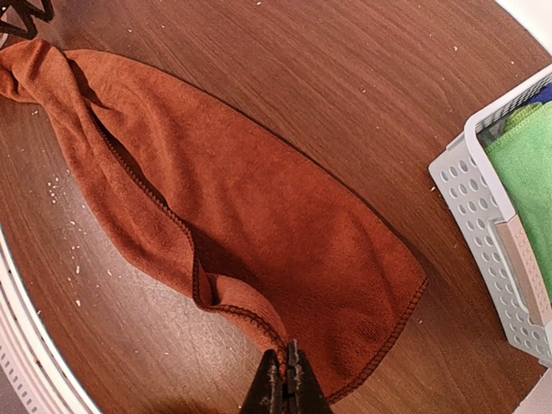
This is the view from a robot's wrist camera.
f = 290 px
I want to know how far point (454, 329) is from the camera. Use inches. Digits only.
8.1
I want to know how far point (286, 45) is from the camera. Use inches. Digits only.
10.2
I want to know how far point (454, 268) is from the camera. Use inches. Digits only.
8.5
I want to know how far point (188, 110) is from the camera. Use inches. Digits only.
9.7
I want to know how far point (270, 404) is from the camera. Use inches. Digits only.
2.4
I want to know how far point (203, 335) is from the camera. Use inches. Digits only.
8.6
